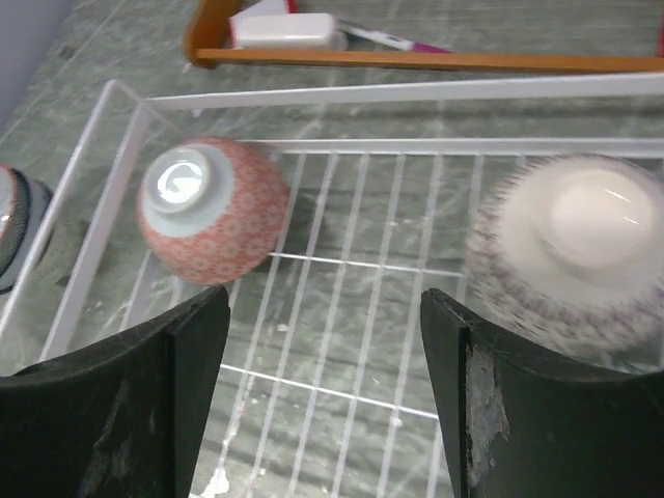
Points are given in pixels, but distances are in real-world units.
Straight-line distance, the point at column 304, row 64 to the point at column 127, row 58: 0.26 meters.
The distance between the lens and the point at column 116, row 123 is 0.47 meters.
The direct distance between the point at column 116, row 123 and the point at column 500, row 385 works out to 0.52 meters.
